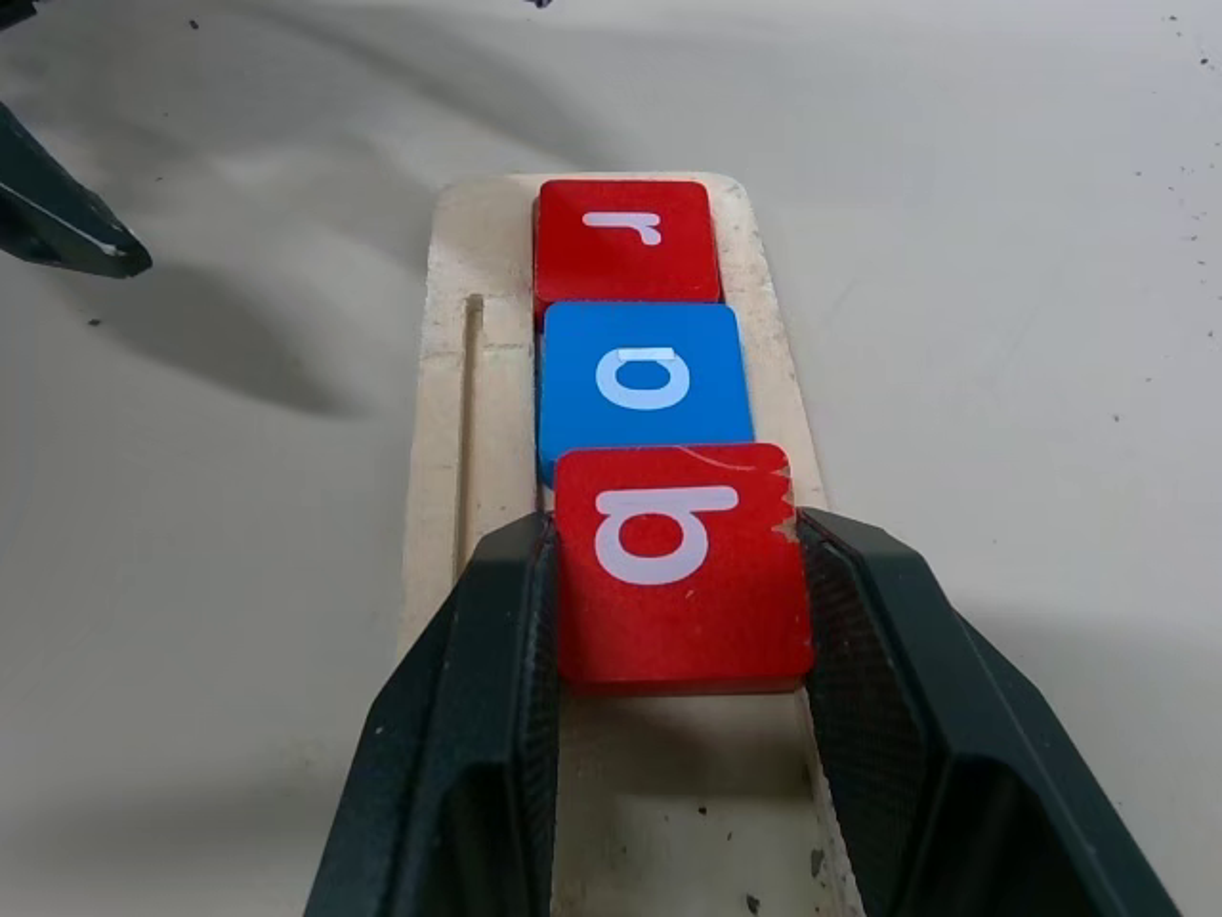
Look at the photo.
Please estimate how far the red block @ 613,239 lies from the blue block @ 638,373. No need to be exact.
1 inch
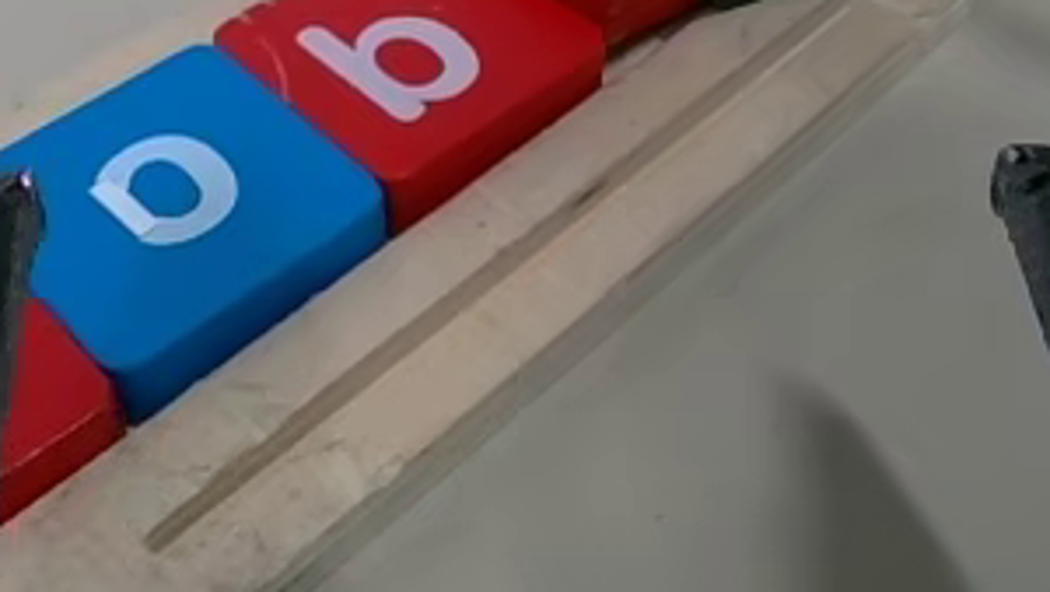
Please estimate how far the red tile @ 64,418 lies from the blue block @ 204,215. No need to be exact.
1 inch
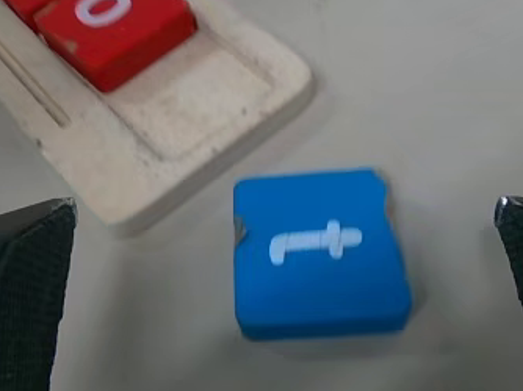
Please estimate how far the red block @ 119,21 lies from the blue block @ 318,263. No need to be exact.
3 inches
